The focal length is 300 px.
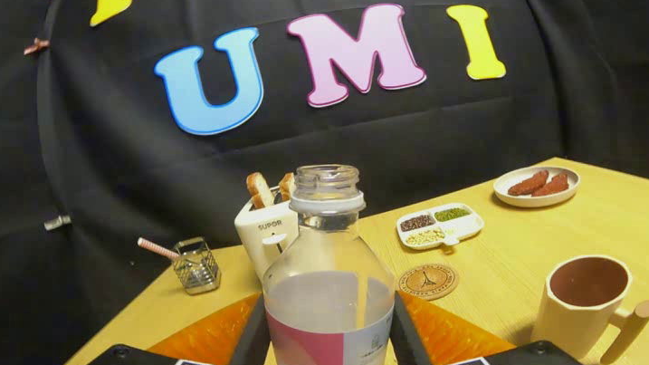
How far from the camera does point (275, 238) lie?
15.76 inches

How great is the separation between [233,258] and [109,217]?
0.45 meters

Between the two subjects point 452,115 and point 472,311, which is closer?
point 472,311

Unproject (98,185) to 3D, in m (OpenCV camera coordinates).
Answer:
(-0.691, 0.017, 0.712)

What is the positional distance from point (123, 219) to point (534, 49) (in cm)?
153.4

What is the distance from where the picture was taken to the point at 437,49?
2.440 feet

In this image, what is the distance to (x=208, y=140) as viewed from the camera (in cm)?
73.5

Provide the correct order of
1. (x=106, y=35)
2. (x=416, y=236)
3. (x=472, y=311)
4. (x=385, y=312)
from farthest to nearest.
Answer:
(x=106, y=35) → (x=416, y=236) → (x=472, y=311) → (x=385, y=312)

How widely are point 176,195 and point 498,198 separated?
811mm

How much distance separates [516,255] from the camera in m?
0.35

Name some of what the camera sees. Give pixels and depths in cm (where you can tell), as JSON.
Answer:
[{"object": "uncapped bottle", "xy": [329, 306], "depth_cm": 10.7}, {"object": "white toaster", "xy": [264, 234], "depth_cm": 40.6}, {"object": "divided dish", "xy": [440, 225], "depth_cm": 51.3}, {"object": "cup", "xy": [586, 306]}, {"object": "coaster", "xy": [427, 281], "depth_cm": 37.3}]

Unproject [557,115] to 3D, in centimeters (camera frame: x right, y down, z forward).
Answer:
(86.9, -28.1, 83.2)

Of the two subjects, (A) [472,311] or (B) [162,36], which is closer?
(A) [472,311]

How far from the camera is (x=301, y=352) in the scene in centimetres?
10.9

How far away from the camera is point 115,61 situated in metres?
0.67

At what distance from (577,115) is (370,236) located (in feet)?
3.12

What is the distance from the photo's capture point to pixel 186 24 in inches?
26.53

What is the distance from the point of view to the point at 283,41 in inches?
27.83
